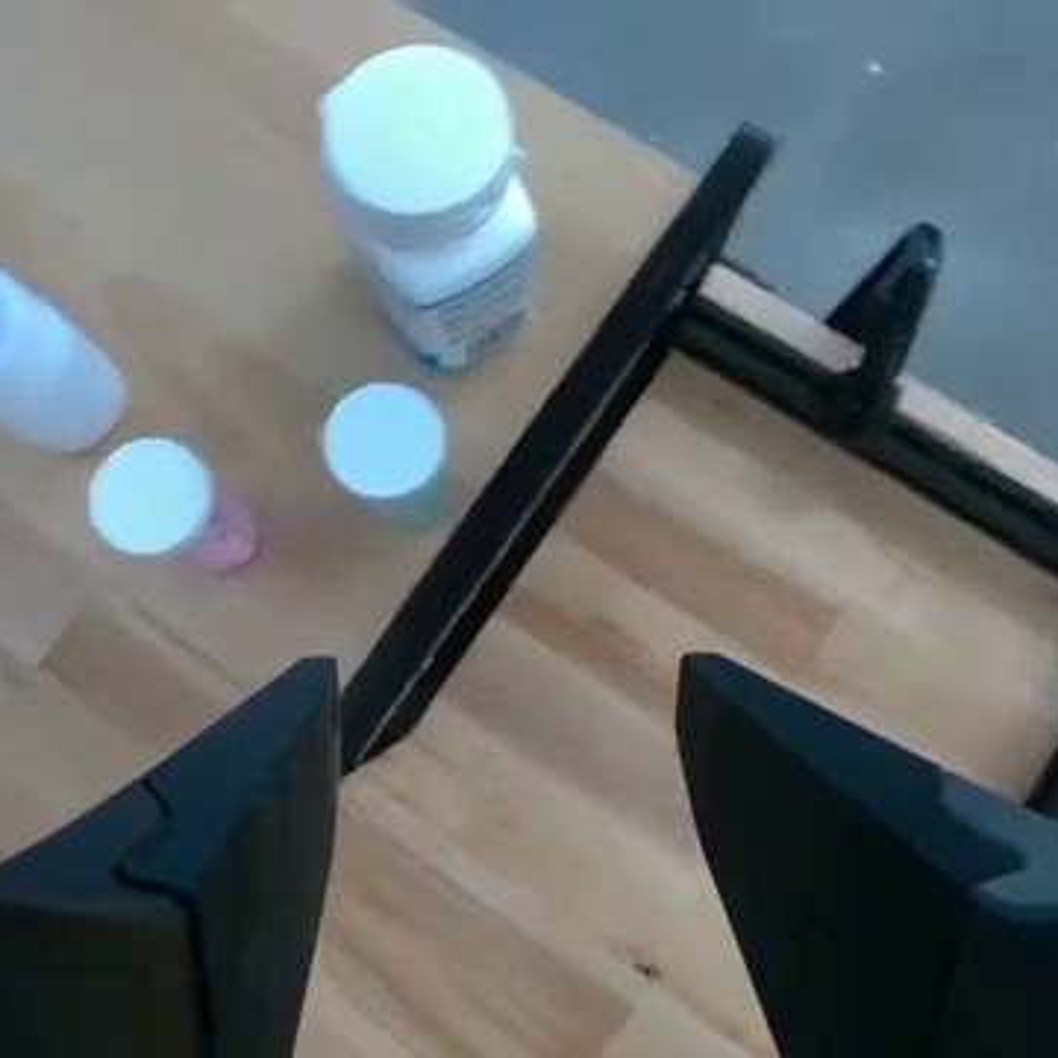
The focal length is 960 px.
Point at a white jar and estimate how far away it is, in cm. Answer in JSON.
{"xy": [430, 195], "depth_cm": 19.5}
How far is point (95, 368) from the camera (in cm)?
26.0
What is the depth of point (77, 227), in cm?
29.0
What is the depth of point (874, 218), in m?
1.330
